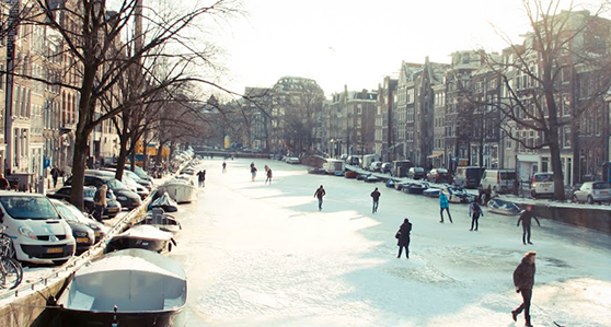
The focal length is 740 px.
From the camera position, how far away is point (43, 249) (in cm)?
2001

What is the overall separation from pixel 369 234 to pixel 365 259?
7.84 meters

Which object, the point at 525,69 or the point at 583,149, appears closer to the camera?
the point at 525,69

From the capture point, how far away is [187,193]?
5324cm

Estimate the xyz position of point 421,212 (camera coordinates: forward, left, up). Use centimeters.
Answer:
(4797, -759, -324)

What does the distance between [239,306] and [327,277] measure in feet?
15.4

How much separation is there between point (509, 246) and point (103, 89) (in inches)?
712

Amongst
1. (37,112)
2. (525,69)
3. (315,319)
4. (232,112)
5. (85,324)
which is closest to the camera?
(85,324)

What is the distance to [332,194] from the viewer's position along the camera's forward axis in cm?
6357

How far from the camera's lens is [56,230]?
20530mm

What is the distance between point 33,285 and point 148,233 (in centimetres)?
1020

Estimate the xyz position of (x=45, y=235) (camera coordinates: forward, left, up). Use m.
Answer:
(20.17, 7.01, -1.96)

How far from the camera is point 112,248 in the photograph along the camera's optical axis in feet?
82.6

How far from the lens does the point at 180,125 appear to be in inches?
1913

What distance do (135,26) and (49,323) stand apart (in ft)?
77.2

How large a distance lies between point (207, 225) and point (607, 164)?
3126 centimetres

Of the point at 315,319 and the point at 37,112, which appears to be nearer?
the point at 315,319

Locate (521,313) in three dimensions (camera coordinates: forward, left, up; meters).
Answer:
(18.67, -5.57, -3.86)

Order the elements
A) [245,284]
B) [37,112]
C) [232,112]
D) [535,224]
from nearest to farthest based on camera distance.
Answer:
[245,284] < [232,112] < [535,224] < [37,112]

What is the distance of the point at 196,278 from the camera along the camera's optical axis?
24221mm

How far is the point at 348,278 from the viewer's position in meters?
23.8

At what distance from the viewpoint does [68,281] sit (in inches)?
723

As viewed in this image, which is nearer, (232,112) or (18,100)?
(232,112)
